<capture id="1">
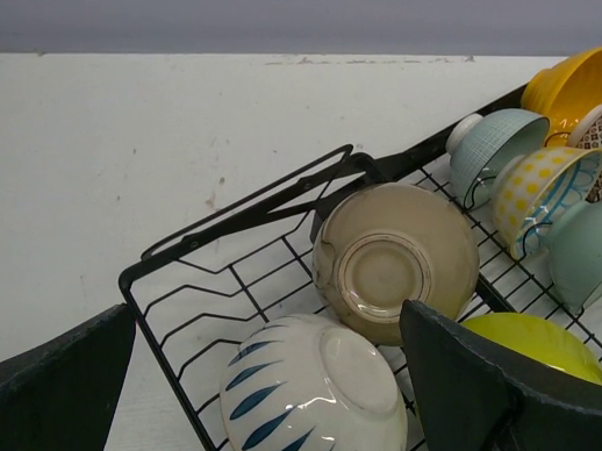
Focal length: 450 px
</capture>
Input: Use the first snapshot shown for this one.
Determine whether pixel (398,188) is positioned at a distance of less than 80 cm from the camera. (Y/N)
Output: Y
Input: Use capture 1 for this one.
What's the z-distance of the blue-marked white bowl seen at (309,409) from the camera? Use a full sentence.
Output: By my estimate, the blue-marked white bowl seen at (309,409) is 21.4 cm from the camera.
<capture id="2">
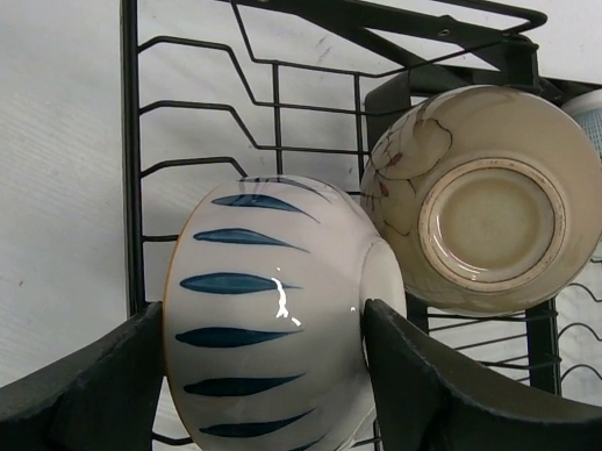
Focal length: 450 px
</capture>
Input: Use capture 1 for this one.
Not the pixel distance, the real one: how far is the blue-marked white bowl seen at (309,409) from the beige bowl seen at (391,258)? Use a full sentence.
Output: The distance of the blue-marked white bowl seen at (309,409) from the beige bowl seen at (391,258) is about 9.9 cm.
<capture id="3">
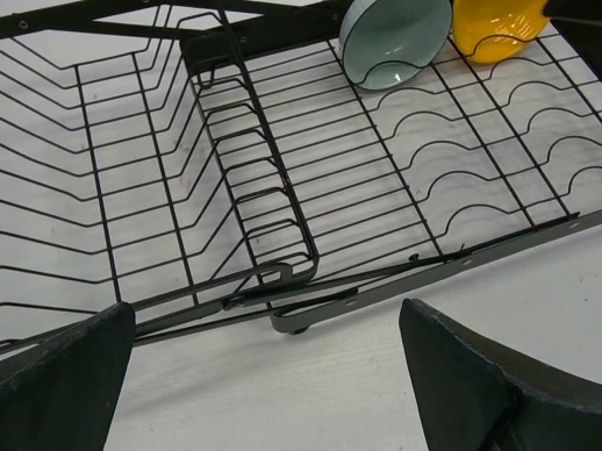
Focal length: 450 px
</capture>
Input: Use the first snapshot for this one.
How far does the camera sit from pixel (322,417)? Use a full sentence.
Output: Relative to the camera, pixel (322,417) sits at a depth of 21.2 cm.
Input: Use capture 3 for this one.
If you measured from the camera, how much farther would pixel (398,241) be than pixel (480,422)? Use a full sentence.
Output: The extra depth of pixel (398,241) over pixel (480,422) is 31.5 cm.
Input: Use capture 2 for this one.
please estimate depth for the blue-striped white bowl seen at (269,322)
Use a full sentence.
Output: The picture puts the blue-striped white bowl seen at (269,322) at a depth of 12.5 cm.
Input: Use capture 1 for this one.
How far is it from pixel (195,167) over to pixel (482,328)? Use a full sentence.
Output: distance from pixel (195,167) to pixel (482,328) is roughly 33.0 cm
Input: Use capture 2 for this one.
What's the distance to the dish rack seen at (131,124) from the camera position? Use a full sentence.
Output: The dish rack seen at (131,124) lies at roughly 15.2 cm from the camera.
